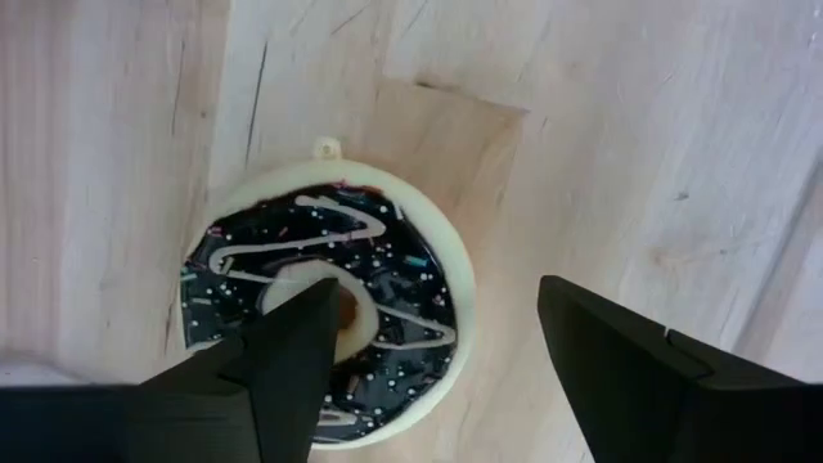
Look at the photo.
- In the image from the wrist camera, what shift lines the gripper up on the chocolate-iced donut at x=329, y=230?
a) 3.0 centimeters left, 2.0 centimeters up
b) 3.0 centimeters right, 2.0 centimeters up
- a
